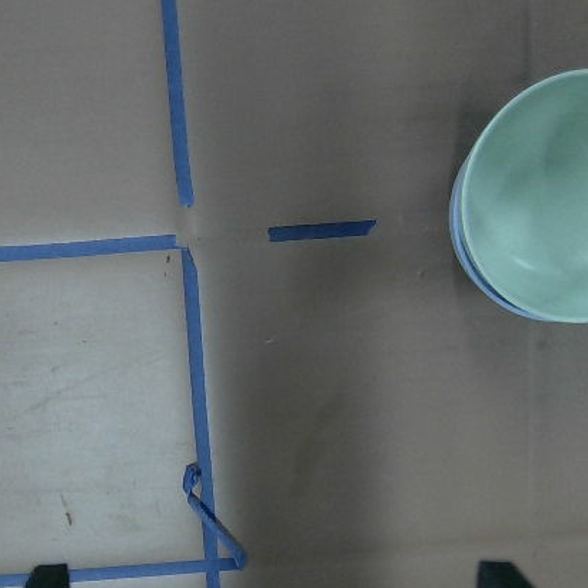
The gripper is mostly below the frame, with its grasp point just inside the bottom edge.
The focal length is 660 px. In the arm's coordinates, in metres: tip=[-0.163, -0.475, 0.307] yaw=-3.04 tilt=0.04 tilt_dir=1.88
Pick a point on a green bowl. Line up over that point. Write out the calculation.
Green bowl: pixel (570, 178)
Spot straight below the gripper: (239, 350)
Error right in the picture ~ 0.217 m
Error up in the picture ~ 0.116 m
Picture right, in the arm's axes = (cos(yaw), sin(yaw)) = (cos(-3.04), sin(-3.04)) = (-0.995, -0.101)
Picture up, in the arm's axes = (-sin(yaw), cos(yaw)) = (0.101, -0.995)
Move = error right * picture right + error up * picture up = 0.217 * (-0.995, -0.101) + 0.116 * (0.101, -0.995) = (-0.204, -0.137) m
Goal = tip + move = (-0.163, -0.475) + (-0.204, -0.137) = (-0.367, -0.612) m
Distance to move = sqrt((-0.204)**2 + (-0.137)**2) = 0.246 m
Lined up before moving (within 0.02 m)? 0.246 >= 0.02, so no
